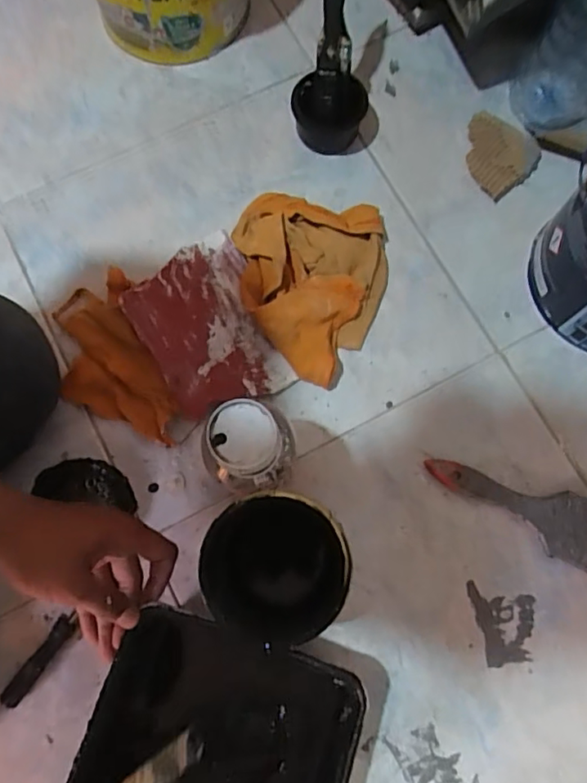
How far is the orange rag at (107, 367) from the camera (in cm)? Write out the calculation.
Edges: (108, 270), (171, 444)
Physical size ≈ 18.4 cm
Size in pixels = √((171 - 108)² + (444 - 270)²) = 185 px
Focal length ≈ 570 px
Distance = focal length · physical size / size in pixels = 570 · 18.4 / 185 = 56.7 cm
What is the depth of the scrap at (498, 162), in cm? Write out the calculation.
Edges: (470, 120), (528, 178)
Physical size ≈ 9.1 cm
Size in pixels = √((528 - 470)² + (178 - 120)²) = 82 px
Distance = focal length · physical size / size in pixels = 570 · 9.1 / 82 = 63.3 cm
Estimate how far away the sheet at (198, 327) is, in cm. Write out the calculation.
Edges: (184, 247), (252, 398)
Physical size ≈ 16.5 cm
Size in pixels = √((252 - 184)² + (398 - 247)²) = 166 px
Distance = focal length · physical size / size in pixels = 570 · 16.5 / 166 = 56.7 cm
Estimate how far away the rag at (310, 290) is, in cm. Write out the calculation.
Edges: (309, 201), (309, 383)
Physical size ≈ 18.4 cm
Size in pixels = 383 - 201 = 182 px
Distance = focal length · physical size / size in pixels = 570 · 18.4 / 182 = 57.6 cm
